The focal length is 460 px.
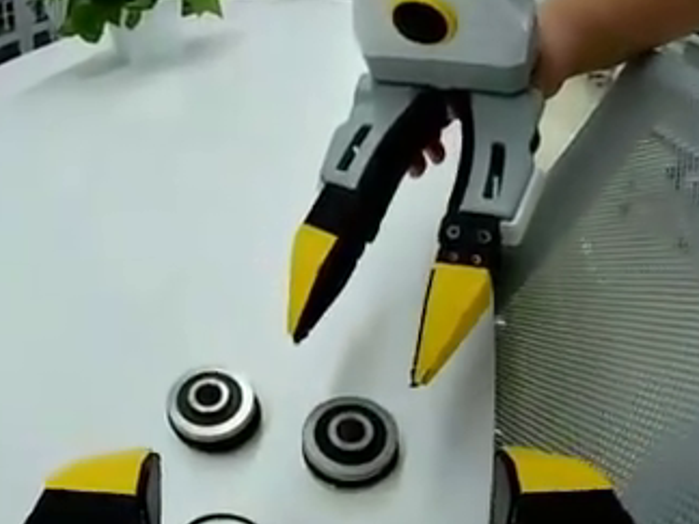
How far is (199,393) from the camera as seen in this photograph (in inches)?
7.75

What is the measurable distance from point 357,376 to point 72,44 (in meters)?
1.284

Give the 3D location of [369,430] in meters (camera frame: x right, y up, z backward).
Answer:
(0.009, -0.073, -0.190)

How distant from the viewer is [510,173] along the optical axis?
0.175 metres

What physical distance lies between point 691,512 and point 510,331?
178mm

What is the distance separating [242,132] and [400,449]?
1.263ft

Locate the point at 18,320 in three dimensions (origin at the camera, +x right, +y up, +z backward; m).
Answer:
(-0.219, -0.040, -0.245)

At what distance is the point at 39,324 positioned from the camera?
24.4cm

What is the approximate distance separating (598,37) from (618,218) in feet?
0.380

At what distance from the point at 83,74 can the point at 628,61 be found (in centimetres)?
87.2

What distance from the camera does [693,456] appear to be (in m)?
0.135

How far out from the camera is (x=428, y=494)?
18.4 cm

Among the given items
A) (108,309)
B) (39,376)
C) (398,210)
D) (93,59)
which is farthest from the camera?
(93,59)

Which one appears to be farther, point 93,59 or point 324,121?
point 93,59

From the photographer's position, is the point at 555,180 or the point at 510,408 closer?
the point at 510,408

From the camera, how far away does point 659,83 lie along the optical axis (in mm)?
227

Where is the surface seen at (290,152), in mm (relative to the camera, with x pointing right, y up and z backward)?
(-59, 109, -442)

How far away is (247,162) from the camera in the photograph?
1.385 ft

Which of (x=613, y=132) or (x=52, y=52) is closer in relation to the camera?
(x=613, y=132)

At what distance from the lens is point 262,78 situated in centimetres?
64.9

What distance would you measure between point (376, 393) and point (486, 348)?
0.074 meters

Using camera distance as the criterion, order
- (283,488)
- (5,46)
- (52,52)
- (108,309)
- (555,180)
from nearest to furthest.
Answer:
(283,488) → (108,309) → (555,180) → (52,52) → (5,46)

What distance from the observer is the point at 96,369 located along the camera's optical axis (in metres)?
0.224
